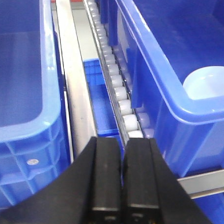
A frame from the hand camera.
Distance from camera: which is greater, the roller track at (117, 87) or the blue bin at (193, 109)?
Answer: roller track
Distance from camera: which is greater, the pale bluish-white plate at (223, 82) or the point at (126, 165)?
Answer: pale bluish-white plate at (223, 82)
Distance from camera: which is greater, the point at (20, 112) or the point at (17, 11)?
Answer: point at (17, 11)
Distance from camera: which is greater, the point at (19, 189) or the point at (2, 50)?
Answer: point at (2, 50)
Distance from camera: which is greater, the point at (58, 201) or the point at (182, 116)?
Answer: point at (182, 116)
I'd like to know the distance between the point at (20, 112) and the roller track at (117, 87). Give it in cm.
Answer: 18.8
